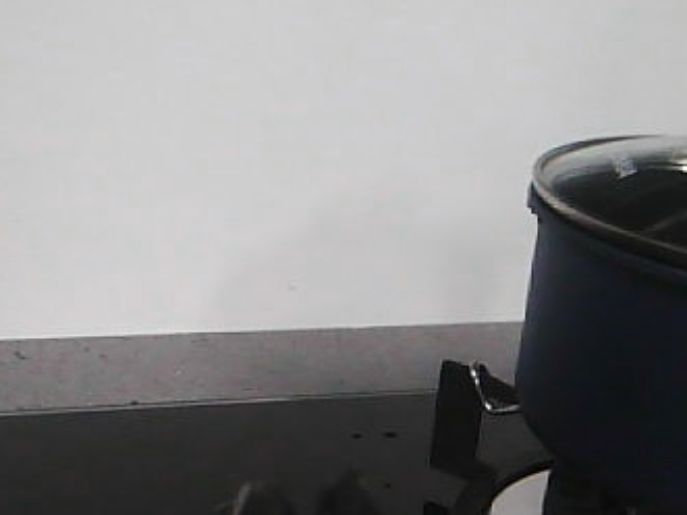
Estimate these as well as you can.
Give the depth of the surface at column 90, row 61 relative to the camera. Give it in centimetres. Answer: 52.0 cm.
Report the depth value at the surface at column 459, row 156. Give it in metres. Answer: 0.600 m.
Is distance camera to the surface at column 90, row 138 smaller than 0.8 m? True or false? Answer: True.
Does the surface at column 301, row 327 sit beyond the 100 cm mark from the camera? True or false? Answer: False.
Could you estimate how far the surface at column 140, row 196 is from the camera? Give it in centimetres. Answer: 55.0 cm.
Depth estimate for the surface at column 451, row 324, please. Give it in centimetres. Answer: 62.3 cm.
